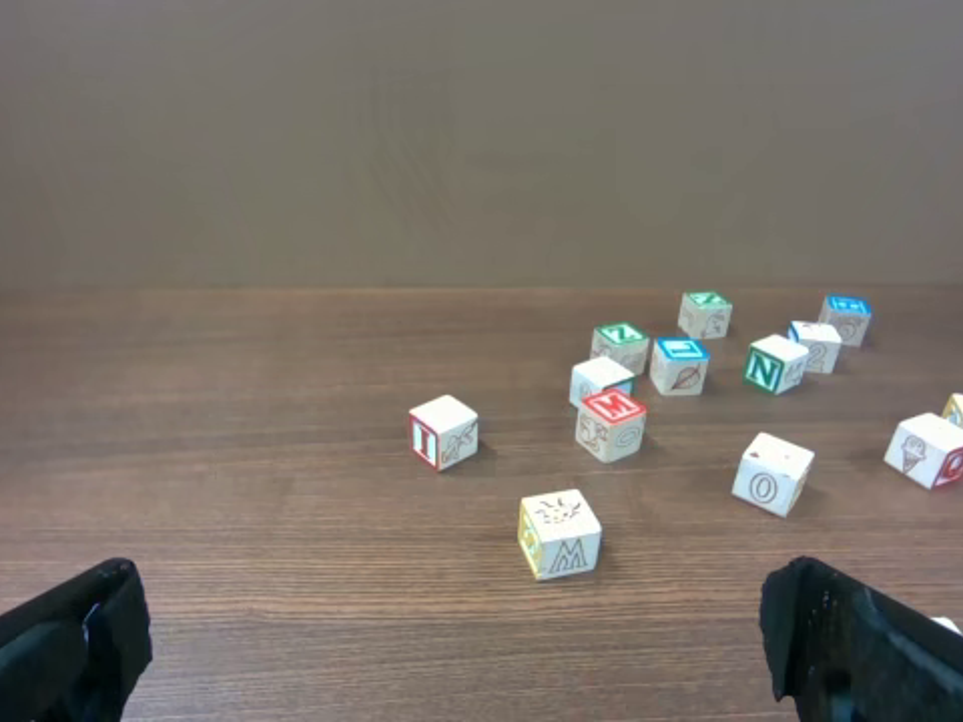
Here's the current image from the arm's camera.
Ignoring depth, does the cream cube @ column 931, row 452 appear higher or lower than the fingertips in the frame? The cream cube @ column 931, row 452 is higher in the frame.
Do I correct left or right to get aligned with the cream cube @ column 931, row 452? From what I can see, right.
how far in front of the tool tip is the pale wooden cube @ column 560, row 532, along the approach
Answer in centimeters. Close to 17.0 cm.
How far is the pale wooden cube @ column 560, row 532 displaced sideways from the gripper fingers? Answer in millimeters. 44 mm to the right or so.
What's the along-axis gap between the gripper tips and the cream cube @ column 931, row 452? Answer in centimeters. About 24.0 cm.
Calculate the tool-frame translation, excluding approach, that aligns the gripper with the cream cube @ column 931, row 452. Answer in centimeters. You'd move 26.7 cm to the right and 13.7 cm down.
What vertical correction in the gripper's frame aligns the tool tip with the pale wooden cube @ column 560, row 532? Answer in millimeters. It's 134 mm down.
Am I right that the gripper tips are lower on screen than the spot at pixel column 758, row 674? No.
